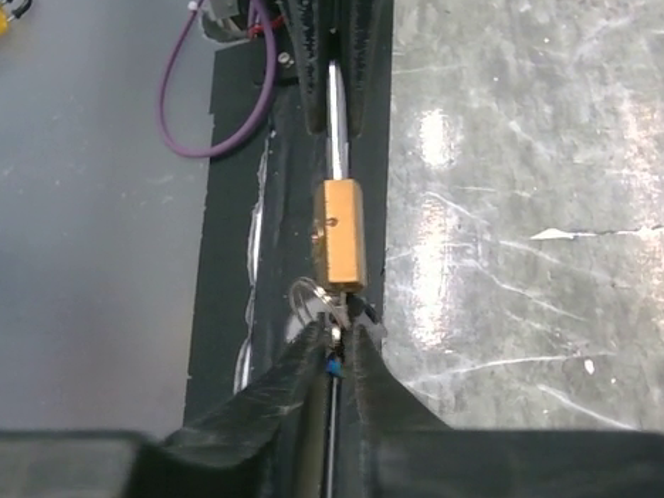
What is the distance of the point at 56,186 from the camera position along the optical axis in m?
0.556

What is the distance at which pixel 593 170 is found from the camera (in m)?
0.361

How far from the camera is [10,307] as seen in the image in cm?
53.5

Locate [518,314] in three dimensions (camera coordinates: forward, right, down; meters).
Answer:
(0.354, 0.121, 0.042)

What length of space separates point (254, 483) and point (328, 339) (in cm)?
8.5

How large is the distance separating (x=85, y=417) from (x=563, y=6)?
0.492 metres

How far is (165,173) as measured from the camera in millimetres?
504

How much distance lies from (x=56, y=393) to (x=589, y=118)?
1.562ft

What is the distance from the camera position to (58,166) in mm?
564

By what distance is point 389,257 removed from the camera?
40.1cm

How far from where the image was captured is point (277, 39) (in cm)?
49.4

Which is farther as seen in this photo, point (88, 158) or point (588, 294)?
point (88, 158)

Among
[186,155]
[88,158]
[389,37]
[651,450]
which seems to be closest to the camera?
[651,450]

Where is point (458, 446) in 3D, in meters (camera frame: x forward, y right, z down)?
(0.033, 0.008, 0.012)

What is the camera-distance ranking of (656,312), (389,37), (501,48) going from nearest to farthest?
(656,312)
(501,48)
(389,37)

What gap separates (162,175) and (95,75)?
0.161 metres

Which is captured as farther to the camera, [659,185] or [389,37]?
[389,37]

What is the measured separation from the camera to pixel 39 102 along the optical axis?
60.5 cm

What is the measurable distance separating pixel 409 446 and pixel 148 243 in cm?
48.4

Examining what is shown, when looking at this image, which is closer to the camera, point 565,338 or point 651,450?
point 651,450

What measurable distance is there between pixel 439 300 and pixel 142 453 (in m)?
0.353

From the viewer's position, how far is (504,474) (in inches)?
1.24

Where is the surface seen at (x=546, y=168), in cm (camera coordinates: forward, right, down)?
(37.4, 14.6, -5.5)
